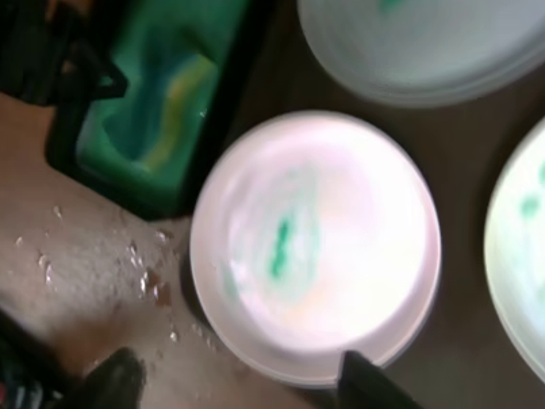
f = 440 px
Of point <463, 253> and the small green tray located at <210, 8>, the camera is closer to point <463, 253>.
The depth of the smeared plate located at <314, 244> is 33 cm.
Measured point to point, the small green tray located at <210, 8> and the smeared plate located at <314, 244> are 23 cm apart.
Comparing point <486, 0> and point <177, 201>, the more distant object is point <177, 201>.
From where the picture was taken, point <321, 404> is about 31 cm away.
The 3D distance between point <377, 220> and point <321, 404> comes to 14 cm.
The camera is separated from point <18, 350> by 46 cm.
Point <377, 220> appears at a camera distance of 31 cm.
